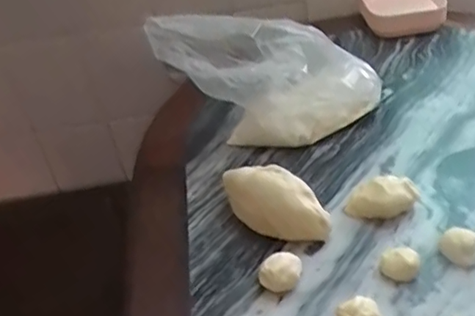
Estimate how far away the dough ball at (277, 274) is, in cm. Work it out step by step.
Edge pixels: (258, 271), (301, 271)
True span ~ 4.9 cm
Apparent span = 301 - 258 = 43 px
Focal length ~ 570 px
Depth = focal length * true span / apparent span = 570 * 4.9 / 43 = 65.0 cm
